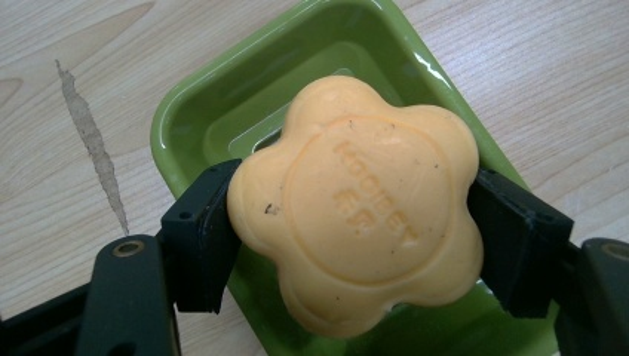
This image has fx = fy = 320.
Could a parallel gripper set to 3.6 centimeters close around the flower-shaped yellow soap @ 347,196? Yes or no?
No
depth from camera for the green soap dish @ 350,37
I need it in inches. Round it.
5 inches
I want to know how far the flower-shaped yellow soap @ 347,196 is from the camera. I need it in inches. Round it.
3 inches
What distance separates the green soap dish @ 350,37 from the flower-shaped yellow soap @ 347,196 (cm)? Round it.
7 centimeters
